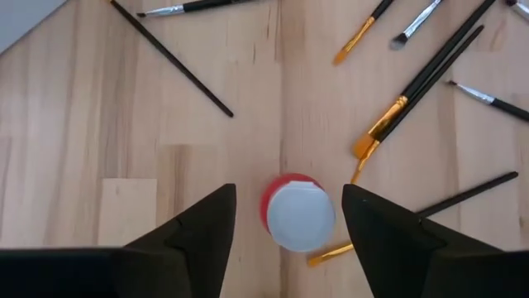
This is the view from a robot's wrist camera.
Taken left-right from the claw, the red paint bottle at (295, 212) is located 0.1 centimetres right.
